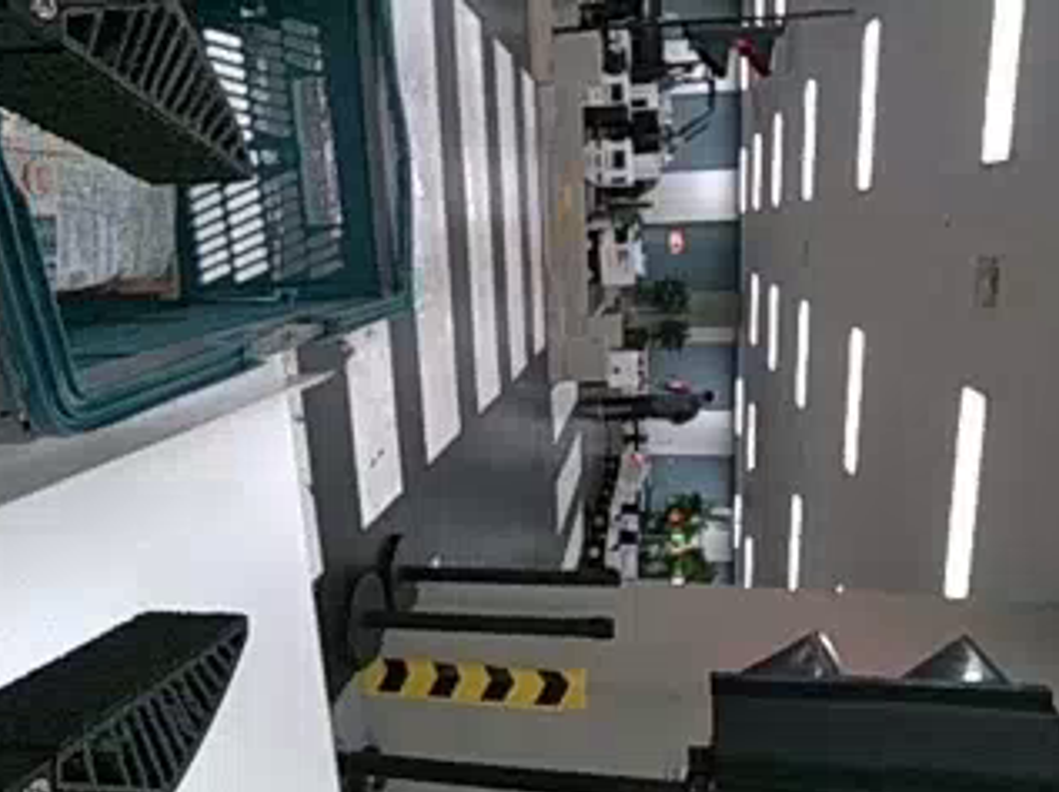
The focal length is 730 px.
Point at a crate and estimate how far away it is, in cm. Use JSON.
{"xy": [295, 235], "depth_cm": 45.7}
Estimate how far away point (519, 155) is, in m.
5.285
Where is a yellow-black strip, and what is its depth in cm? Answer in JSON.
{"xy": [462, 683], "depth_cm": 246.4}
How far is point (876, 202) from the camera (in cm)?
552.0
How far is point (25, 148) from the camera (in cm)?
30.4
